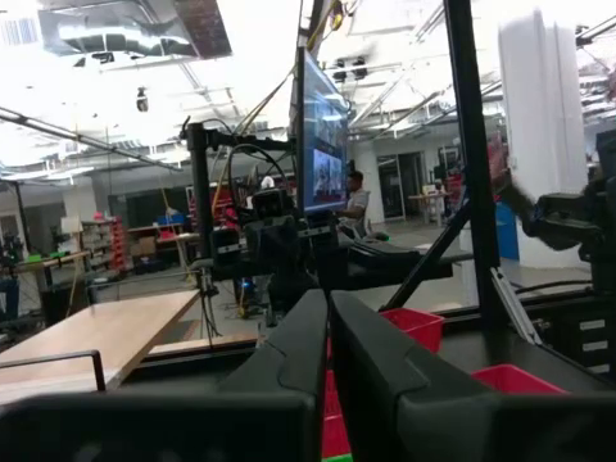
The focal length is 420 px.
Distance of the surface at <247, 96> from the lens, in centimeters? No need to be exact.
Roughly 453 centimeters.
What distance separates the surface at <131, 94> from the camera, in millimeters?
That's 4328 millimeters.
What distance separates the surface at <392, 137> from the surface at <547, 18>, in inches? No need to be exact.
Approximately 67 inches.
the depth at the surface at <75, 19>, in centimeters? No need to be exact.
Roughly 326 centimeters.
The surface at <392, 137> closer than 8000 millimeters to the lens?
yes
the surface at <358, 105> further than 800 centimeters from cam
no
